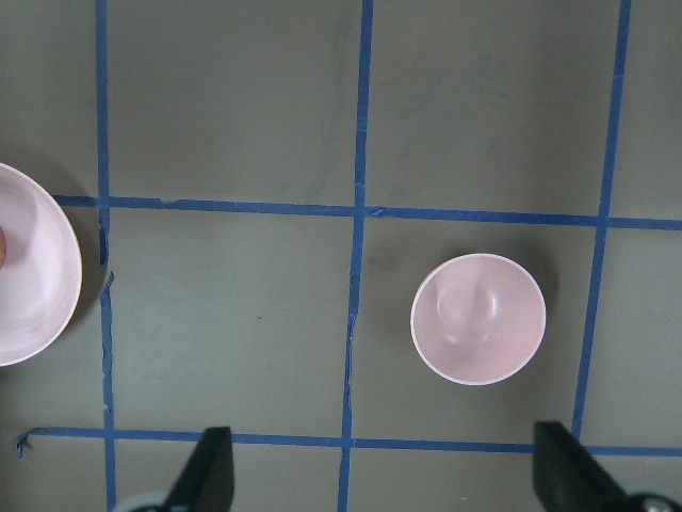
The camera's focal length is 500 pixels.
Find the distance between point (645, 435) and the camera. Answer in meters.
around 0.52 m
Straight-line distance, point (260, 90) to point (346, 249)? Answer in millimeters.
around 170 mm
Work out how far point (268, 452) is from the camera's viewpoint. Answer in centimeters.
around 52 cm
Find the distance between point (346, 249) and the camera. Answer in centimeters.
around 48 cm
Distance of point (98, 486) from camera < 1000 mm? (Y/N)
Y
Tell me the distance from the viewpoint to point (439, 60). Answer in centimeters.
around 46 cm
